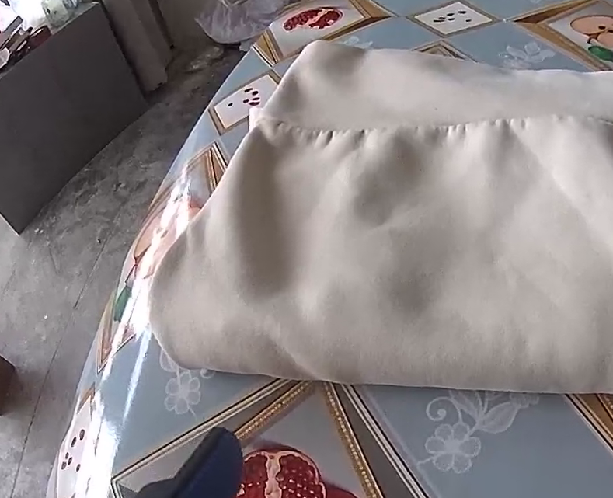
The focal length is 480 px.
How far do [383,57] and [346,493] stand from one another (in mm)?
271

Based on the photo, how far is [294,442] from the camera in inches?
7.82

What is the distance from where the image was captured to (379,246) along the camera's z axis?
0.217m

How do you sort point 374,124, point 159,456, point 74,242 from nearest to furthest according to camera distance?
point 159,456, point 374,124, point 74,242

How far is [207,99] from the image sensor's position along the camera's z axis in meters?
1.340

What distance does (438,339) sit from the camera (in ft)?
0.585

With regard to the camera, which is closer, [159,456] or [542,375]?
[542,375]

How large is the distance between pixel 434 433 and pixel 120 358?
18.1 cm

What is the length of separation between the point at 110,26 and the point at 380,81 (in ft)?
4.189

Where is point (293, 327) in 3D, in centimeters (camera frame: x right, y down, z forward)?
(-0.6, 3.2, 19.6)

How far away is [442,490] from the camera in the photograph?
0.167 metres

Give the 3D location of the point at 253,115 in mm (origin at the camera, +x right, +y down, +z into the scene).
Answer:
(-40, -93, 325)

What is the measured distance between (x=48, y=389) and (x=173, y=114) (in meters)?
0.824

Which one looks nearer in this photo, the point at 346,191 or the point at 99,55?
the point at 346,191

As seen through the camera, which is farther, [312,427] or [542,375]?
[312,427]

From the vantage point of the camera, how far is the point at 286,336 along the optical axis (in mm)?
197

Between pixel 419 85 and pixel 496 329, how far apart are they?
17.3 centimetres

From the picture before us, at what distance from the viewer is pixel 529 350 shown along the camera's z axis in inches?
6.43

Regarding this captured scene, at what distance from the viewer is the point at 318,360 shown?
19.3 cm

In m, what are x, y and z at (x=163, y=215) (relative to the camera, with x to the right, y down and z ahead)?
(-0.103, -0.025, 0.332)

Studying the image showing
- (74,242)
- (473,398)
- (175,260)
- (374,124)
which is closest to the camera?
(473,398)

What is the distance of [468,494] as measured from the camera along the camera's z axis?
0.533 feet

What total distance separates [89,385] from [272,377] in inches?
5.13
